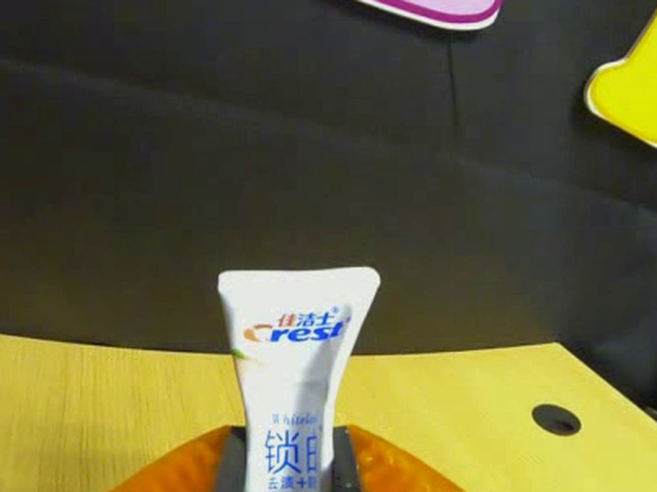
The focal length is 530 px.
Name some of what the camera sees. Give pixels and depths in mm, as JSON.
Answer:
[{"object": "toothpaste tube", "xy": [291, 452], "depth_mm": 127}]

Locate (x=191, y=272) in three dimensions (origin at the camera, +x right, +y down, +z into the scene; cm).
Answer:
(-9.8, 2.3, 36.5)

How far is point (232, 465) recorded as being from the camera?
116 mm

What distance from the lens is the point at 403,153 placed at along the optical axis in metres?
0.343

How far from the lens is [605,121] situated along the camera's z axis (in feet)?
1.224

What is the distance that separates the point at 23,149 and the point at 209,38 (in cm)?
13.2

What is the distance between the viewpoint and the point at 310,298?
0.466 feet

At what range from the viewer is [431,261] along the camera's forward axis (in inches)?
16.33

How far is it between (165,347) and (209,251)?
121 mm

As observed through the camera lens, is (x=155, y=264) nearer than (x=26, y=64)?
No

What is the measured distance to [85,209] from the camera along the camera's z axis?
30.4 cm

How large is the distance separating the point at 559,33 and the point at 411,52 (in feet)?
0.386

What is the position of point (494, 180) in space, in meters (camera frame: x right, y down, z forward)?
(0.126, -0.055, 0.376)

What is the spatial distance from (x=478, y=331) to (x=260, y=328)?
39.8cm

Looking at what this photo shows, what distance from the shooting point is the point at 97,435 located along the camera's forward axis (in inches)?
12.34

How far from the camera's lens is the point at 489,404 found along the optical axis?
44.7 centimetres

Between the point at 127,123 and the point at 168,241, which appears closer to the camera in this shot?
the point at 127,123

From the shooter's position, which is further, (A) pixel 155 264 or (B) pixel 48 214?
(A) pixel 155 264
